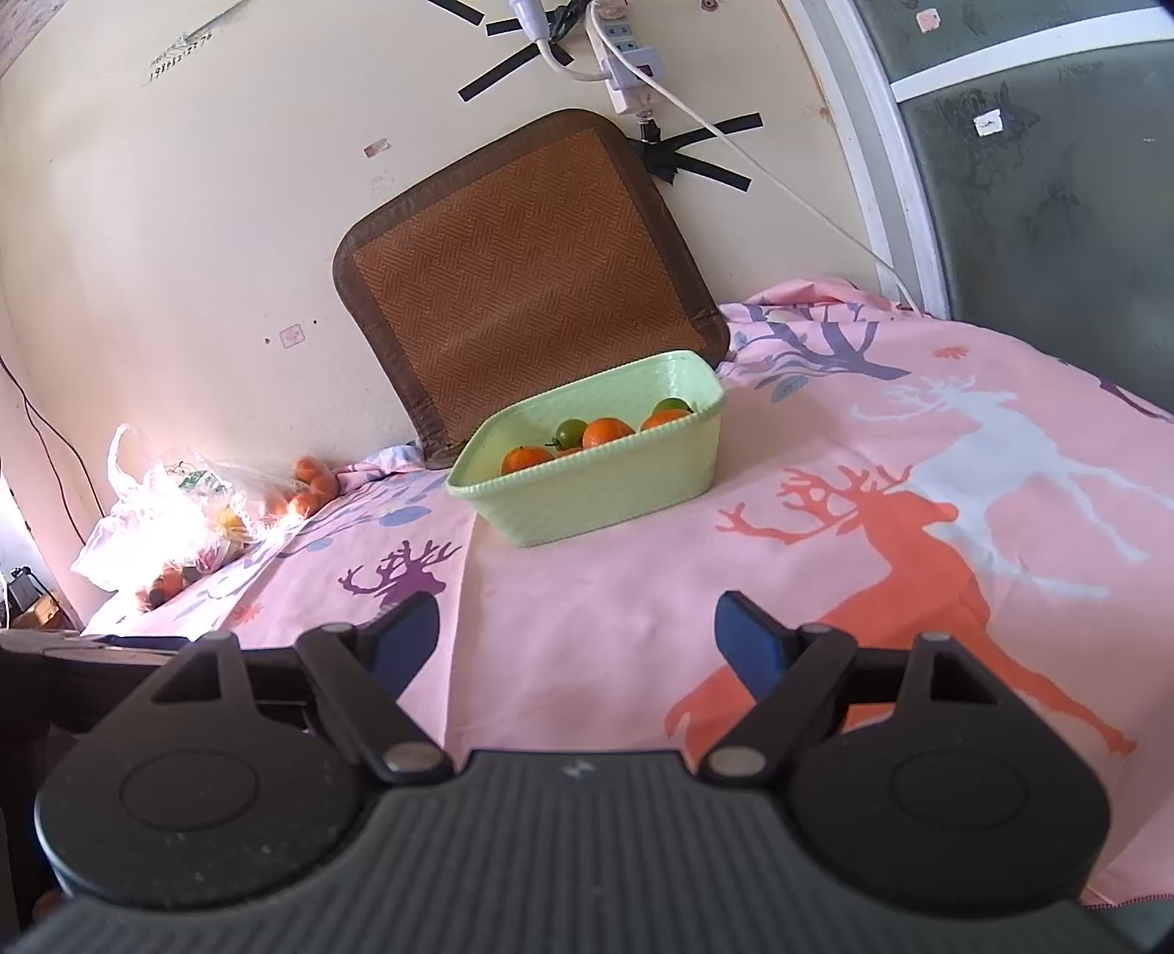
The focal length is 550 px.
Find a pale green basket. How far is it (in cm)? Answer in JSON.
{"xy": [646, 472], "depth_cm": 28.4}
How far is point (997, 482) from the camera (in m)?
0.201
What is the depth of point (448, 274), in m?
0.580
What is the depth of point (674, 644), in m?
0.210
